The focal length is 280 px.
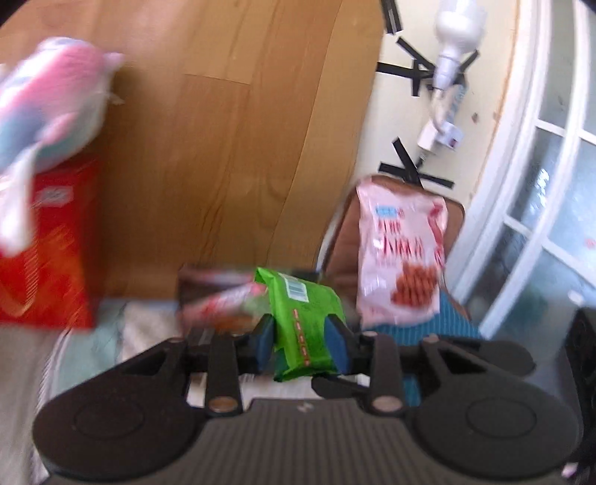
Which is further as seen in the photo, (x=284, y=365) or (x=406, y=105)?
(x=406, y=105)

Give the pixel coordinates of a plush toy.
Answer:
(48, 103)

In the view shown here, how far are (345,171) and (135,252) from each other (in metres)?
0.340

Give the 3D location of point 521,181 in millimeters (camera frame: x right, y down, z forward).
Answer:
(555, -192, 534)

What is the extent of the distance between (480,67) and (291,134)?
51.0cm

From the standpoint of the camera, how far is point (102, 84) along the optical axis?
184 millimetres

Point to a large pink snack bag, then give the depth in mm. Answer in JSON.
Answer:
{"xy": [402, 257], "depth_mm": 436}

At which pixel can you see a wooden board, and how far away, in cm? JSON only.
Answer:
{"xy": [230, 148], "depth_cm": 33.7}

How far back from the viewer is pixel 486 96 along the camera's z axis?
0.480 m

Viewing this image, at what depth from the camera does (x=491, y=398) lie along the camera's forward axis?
0.175ft

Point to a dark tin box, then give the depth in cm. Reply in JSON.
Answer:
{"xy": [208, 283], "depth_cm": 30.7}

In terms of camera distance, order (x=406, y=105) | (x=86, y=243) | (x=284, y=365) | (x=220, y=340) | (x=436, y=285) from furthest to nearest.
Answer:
(x=436, y=285) > (x=406, y=105) > (x=86, y=243) > (x=284, y=365) > (x=220, y=340)

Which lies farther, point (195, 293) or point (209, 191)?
point (209, 191)

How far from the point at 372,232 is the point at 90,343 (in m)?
0.436

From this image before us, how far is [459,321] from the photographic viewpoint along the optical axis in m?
0.514

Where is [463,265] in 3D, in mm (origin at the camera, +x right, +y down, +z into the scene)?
(437, 24, 679)

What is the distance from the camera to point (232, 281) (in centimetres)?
32.8

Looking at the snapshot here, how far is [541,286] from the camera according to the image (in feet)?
1.514

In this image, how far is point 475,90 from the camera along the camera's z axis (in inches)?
18.12

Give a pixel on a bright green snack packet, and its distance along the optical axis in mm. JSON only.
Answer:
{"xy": [304, 321], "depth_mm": 156}

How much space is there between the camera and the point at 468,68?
0.424 m

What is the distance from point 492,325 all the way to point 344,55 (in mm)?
660

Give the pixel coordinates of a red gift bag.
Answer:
[45,246]
